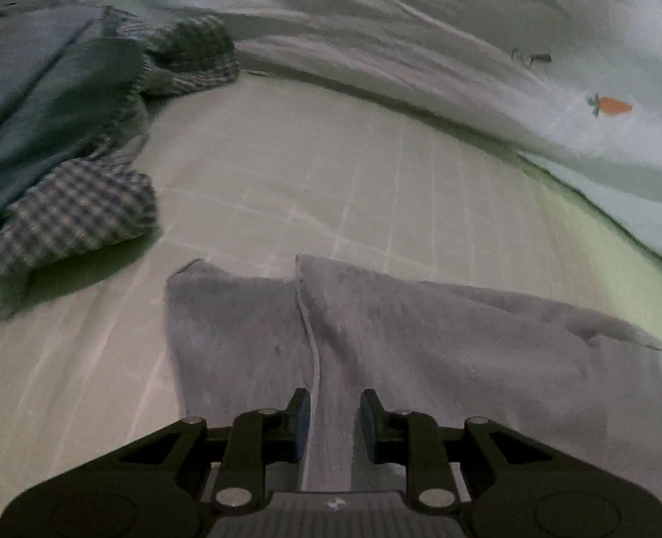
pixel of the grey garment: [452, 350]
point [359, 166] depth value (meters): 0.32
